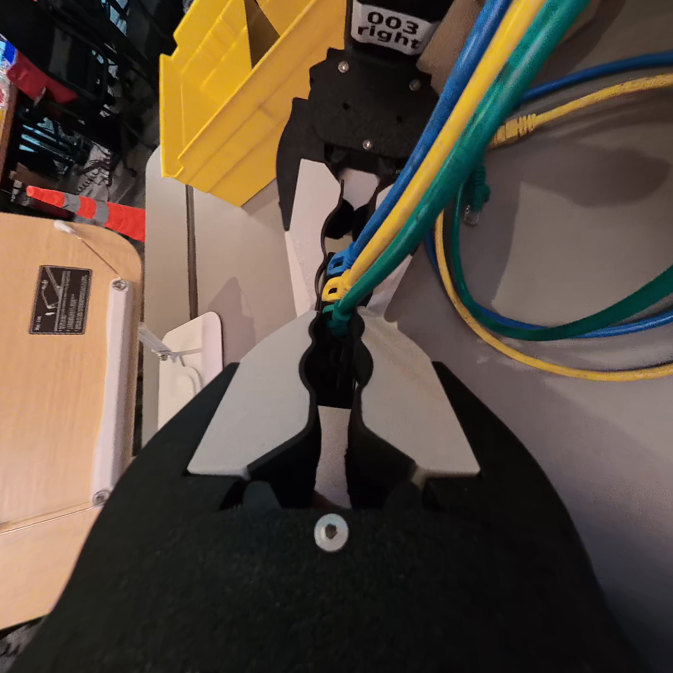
Query: Tell which is farther away: point (x=166, y=267) or the yellow plug at (x=333, y=289). Reply in plain English.
Result: point (x=166, y=267)
Query: 90 mm — is the small black switch at (x=332, y=367) closer than that to the camera? (Y/N)
Result: N
Query: I'm trying to figure out how much farther back the yellow bin at (x=225, y=109) is than the green plug at (x=339, y=317). Any idea, in millimeters? No need to be exact. Reply in plain English.
Result: Estimated 151 mm.
